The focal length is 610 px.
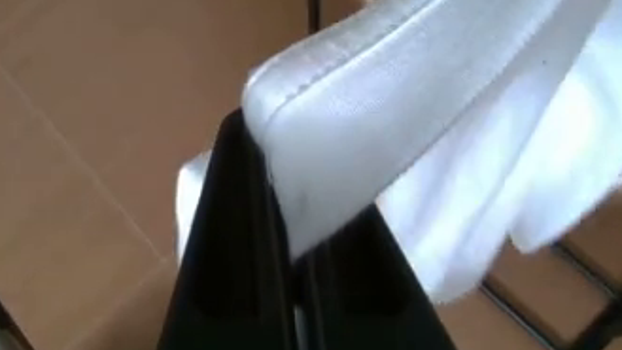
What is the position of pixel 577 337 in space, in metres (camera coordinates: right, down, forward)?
(0.512, 0.315, 1.279)

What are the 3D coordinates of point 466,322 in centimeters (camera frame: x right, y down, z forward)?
(30.7, 29.6, 129.7)

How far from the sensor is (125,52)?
1570 mm

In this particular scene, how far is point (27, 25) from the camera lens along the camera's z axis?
160.8 centimetres

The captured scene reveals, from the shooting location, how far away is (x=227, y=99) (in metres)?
1.493

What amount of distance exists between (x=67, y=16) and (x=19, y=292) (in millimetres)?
762

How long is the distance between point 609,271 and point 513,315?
217 mm

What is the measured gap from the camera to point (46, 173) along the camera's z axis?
1447 millimetres

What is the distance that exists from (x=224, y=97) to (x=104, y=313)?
1.902 ft

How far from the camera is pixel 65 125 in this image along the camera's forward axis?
1.493 metres

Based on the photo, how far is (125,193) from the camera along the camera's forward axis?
1.429 metres

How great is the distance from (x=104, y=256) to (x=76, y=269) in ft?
0.232

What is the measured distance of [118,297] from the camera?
1336 mm

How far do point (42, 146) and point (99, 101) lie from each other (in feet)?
0.599

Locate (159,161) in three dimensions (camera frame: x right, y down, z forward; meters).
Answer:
(-0.365, -0.031, 1.454)

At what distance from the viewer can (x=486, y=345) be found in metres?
1.281

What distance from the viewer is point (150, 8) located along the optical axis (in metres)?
1.617

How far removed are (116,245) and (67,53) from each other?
56.0 centimetres
